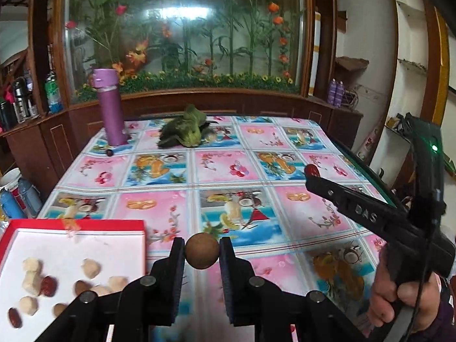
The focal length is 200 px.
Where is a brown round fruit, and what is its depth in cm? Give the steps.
Position in the image: (201, 248)
Opposite edges: (202, 232), (202, 269)
Apparent size = 269 − 232 = 37 px
Real size ≈ 2.1 cm
Distance = focal length × real size ÷ apparent size = 200 × 2.1 ÷ 37 = 11.4 cm
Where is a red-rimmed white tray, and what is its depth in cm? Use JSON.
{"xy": [117, 244], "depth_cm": 26.1}
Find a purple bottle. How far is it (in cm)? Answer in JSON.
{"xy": [105, 80], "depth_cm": 39.5}
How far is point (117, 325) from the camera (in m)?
0.052
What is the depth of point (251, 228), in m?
0.294
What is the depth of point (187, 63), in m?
1.138
